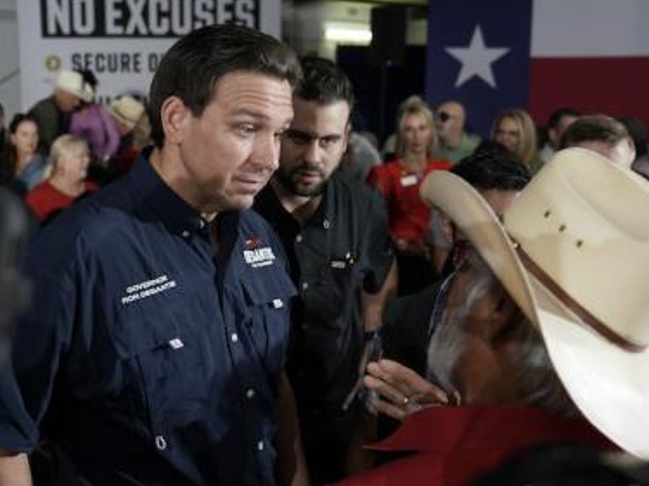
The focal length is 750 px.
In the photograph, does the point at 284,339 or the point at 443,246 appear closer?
the point at 284,339

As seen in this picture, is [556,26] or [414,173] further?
[556,26]

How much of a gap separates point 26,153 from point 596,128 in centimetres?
377

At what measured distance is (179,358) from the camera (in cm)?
144

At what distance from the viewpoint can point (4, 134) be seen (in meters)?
6.43

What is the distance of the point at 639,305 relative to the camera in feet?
3.54

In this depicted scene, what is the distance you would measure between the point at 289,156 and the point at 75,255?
49.5 inches

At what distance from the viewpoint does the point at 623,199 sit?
116 centimetres

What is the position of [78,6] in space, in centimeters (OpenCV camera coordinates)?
(-195, -188, 593)

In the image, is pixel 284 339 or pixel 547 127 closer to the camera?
pixel 284 339

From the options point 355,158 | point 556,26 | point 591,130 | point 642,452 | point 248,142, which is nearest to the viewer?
point 642,452

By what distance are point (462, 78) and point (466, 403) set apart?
579 centimetres

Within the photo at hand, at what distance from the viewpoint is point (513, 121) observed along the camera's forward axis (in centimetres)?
460

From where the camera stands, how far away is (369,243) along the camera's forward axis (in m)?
2.73

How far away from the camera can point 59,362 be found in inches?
52.7

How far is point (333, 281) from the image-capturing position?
2.55m

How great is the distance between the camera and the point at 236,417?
1.54 meters

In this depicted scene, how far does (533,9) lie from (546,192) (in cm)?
569

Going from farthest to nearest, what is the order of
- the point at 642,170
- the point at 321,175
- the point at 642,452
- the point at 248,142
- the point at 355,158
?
the point at 355,158, the point at 642,170, the point at 321,175, the point at 248,142, the point at 642,452

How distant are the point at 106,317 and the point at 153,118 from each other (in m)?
0.52

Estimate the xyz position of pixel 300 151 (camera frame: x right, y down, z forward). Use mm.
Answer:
(-83, -304, 2524)

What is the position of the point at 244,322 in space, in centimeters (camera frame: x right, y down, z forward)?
(-17, 17, 160)

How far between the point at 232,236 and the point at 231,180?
170 millimetres
